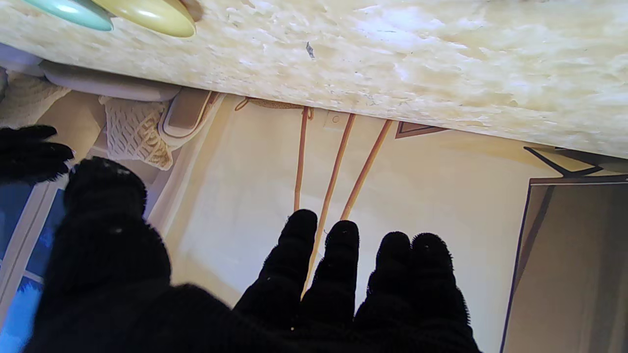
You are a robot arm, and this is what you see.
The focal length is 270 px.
Estimate the distance between the camera and the point at (x=239, y=63).
Answer:
391 millimeters
Depth to the point at (x=36, y=107), please.
Answer:
745 millimeters
Measure the straight-line distance from the point at (x=40, y=151) to the point at (x=36, y=107).
Answer:
701 millimeters
